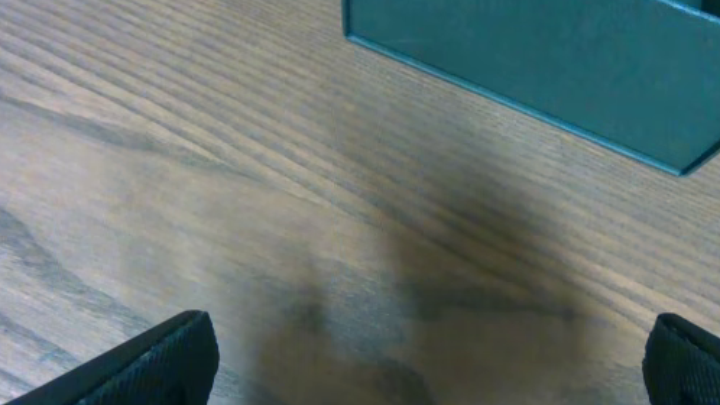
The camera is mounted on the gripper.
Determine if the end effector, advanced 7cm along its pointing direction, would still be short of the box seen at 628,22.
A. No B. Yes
B
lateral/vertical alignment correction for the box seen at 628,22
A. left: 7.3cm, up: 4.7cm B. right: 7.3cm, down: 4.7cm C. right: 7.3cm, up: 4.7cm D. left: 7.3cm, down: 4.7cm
C
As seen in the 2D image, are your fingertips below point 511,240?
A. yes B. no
A
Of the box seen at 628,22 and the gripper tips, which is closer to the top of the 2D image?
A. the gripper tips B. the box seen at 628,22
B
